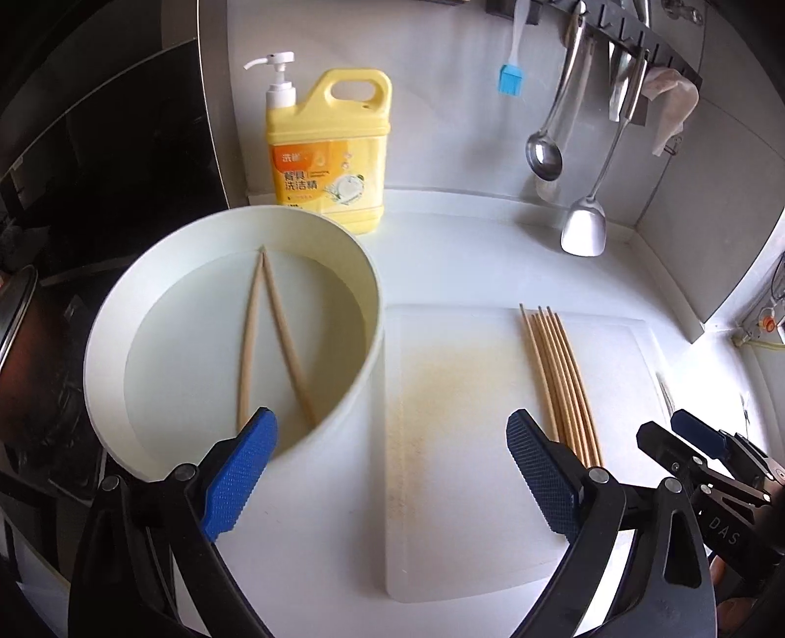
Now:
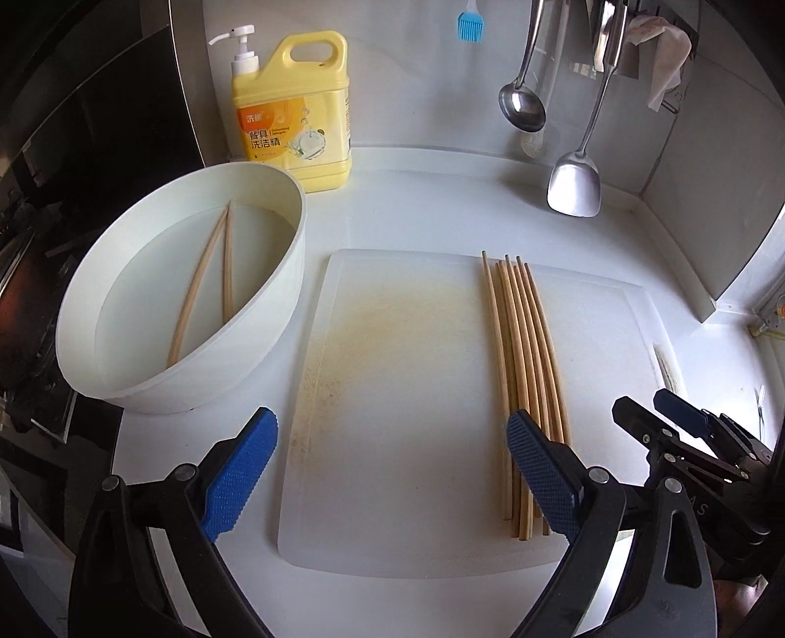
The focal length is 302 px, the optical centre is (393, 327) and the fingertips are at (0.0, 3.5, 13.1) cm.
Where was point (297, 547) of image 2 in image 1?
[406, 587]
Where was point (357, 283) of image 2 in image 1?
[419, 342]
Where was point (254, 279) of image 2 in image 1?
[317, 336]
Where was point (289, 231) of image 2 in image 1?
[339, 284]
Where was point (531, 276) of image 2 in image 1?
[561, 325]
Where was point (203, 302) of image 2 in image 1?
[263, 362]
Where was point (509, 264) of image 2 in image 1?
[542, 315]
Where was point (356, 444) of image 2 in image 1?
[447, 493]
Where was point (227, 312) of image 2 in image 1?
[294, 372]
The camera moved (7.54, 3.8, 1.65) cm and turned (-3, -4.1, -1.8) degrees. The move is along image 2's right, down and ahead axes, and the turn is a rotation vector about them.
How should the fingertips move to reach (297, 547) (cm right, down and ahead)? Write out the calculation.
Same point in image 1: (406, 587)
Lens distortion: too large to triangulate
Estimated depth ≈ 14.8 cm
Right of the camera ≈ -6.1 cm
Down from the camera ≈ 14.0 cm
From the fingertips = (right, down, depth) − fingertips = (-6.1, 14.0, 14.8) − (0.0, 3.5, 13.1) = (-6.1, 10.5, 1.7) cm
Between the fingers? no
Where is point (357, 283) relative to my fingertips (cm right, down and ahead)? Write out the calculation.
Same point in image 1: (419, 342)
Lens distortion: small
Without the rotation = (419, 342) rotated by (3, 4.1, 1.8) degrees = (441, 327)
Shift in x = 441 − 357 = 84 px
Pixels from centre = 441 − 393 = 48 px
Depth = (focal length × move right − pixels from centre × move ahead) ÷ shift = (302 × 7.54 − 48 × 1.65) ÷ 84 = (2277.08 − 79.2) ÷ 84 = 2197.88 ÷ 84 = 26.2 cm
Right of the camera = (x − centre x) × depth ÷ focal length = (357 − 393) × 26.2 ÷ 302 = -3.1 cm
Down from the camera = (y − centre y) × depth ÷ focal length = (283 − 327) × 26.2 ÷ 302 = -3.8 cm
From the fingertips = (right, down, depth) − fingertips = (-3.1, -3.8, 26.2) − (0.0, 3.5, 13.1) = (-3.1, -7.3, 13.1) cm
Between the fingers? no
